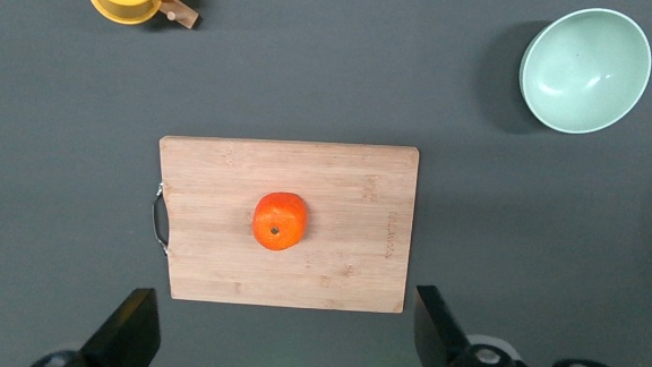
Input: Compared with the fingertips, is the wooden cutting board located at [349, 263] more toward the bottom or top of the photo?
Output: Top.
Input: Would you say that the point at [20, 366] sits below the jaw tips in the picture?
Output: Yes.
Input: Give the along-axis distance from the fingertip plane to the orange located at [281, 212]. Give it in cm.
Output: 35.7 centimeters.
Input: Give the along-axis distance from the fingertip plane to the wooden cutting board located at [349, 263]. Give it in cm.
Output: 42.0 centimeters.
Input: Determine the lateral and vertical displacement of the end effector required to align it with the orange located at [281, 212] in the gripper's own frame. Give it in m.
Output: 0.031 meters left, 0.044 meters down.
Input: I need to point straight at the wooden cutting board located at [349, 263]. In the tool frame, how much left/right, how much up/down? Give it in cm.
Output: 5.5 centimeters right, 12.9 centimeters down.
